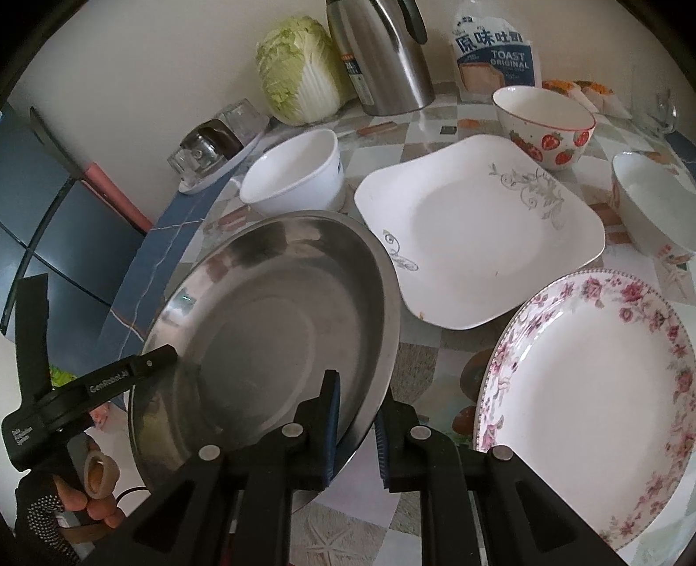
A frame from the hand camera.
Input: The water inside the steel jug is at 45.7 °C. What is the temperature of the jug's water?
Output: The water in the jug is at 45.7 °C.
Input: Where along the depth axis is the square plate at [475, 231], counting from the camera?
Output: 193 mm
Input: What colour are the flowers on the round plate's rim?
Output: The flowers on the rim are pink.
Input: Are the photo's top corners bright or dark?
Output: Dark, with vignetting
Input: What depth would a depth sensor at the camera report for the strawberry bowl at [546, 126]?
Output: 157 mm
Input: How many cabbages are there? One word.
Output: One
